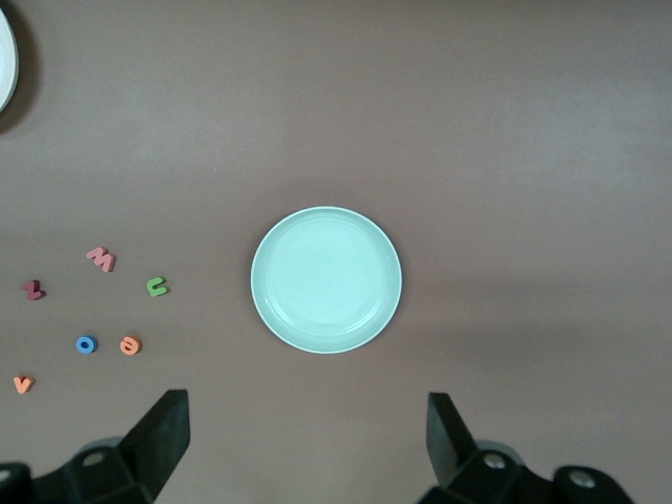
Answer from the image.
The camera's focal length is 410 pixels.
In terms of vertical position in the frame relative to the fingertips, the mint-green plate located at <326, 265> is further up.
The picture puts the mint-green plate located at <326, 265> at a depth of 554 mm.
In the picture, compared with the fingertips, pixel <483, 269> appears higher.
